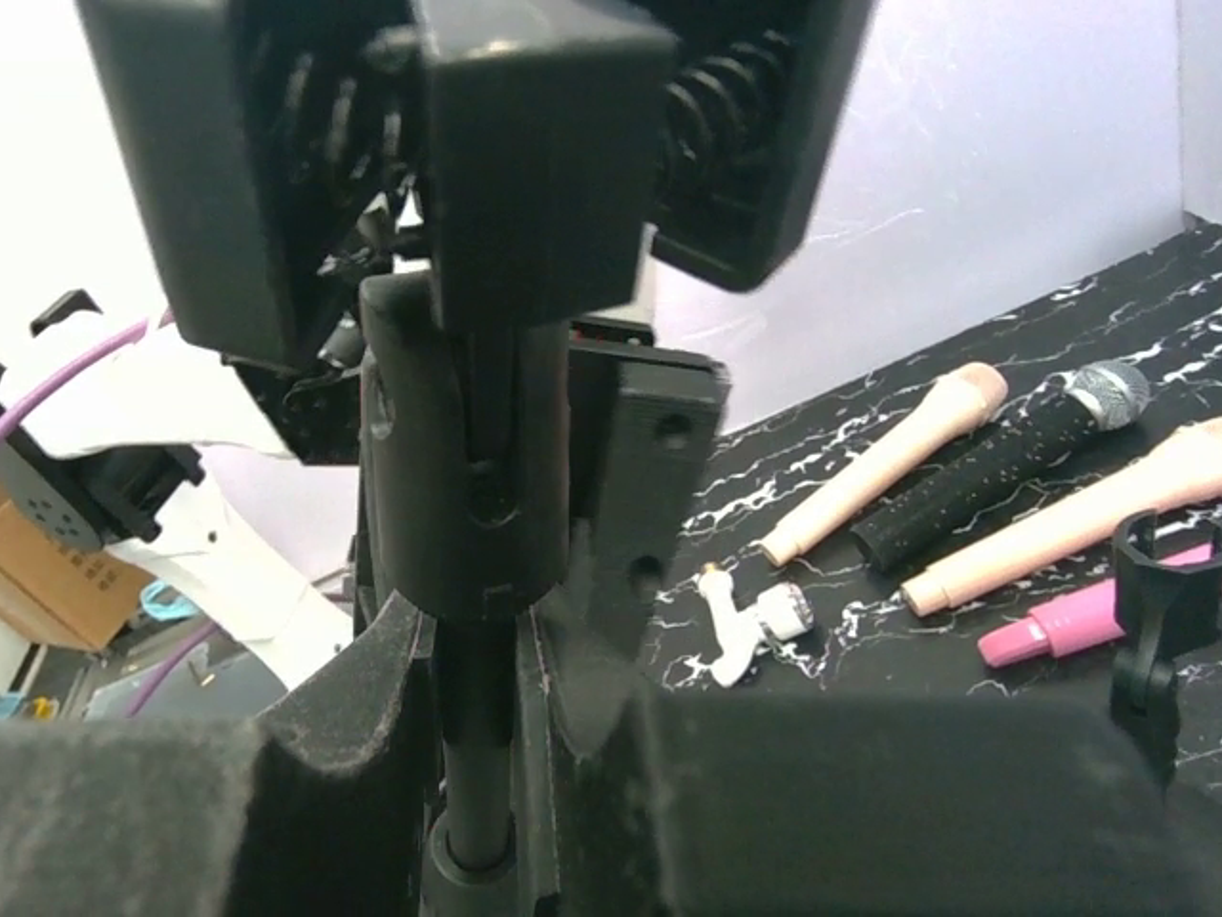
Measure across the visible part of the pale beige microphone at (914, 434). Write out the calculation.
Actual size: about 23.3 cm
Opposite edges: (760, 545), (999, 373)
Size in the image = sqrt((999 - 760)^2 + (545 - 373)^2) = 294 px
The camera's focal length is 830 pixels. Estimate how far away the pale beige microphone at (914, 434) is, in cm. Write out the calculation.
Depth = focal length * actual size / size in the image = 830 * 23.3 / 294 = 65.8 cm
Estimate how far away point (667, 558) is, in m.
0.185
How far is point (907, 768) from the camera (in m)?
0.033
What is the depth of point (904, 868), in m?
0.030
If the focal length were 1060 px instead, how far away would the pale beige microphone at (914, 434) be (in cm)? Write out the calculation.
Depth = focal length * actual size / size in the image = 1060 * 23.3 / 294 = 84.0 cm
